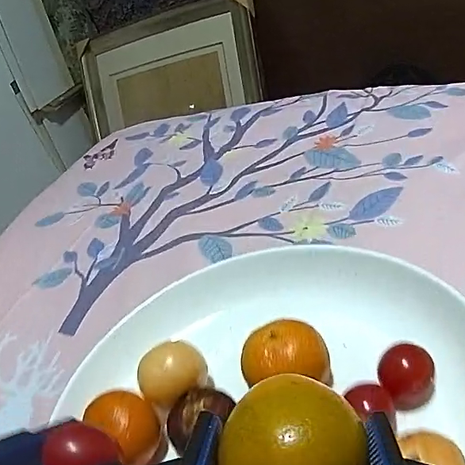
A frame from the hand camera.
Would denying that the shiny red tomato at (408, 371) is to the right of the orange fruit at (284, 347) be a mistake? yes
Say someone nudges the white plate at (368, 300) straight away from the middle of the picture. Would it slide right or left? right
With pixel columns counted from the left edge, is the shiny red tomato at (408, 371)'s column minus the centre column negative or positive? positive
